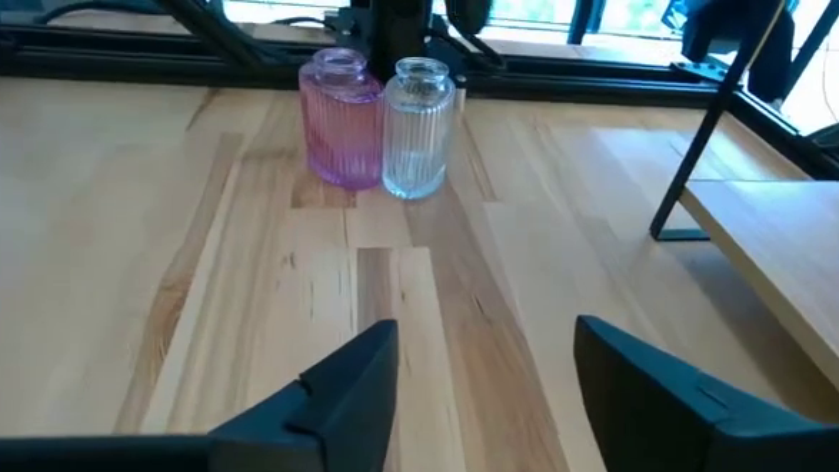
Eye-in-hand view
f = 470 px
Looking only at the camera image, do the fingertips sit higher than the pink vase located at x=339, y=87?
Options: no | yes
no
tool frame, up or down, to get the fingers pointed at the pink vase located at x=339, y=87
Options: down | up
up
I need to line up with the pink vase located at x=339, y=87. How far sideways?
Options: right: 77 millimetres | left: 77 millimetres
left: 77 millimetres
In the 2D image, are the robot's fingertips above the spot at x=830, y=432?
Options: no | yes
yes
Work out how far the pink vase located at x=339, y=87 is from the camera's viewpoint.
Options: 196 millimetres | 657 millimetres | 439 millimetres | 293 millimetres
293 millimetres
